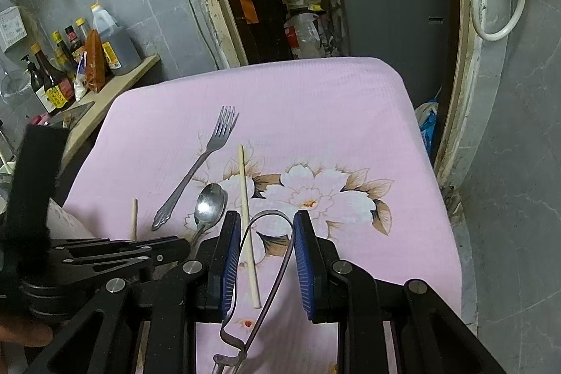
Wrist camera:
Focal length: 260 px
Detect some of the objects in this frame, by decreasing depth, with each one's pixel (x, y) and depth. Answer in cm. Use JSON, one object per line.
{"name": "large plastic jug", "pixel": [122, 57], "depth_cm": 63.6}
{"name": "silver fork", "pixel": [228, 117], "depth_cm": 34.1}
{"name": "metal spoon", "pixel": [211, 203], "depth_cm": 24.9}
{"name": "wooden chopstick", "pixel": [248, 251], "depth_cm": 19.9}

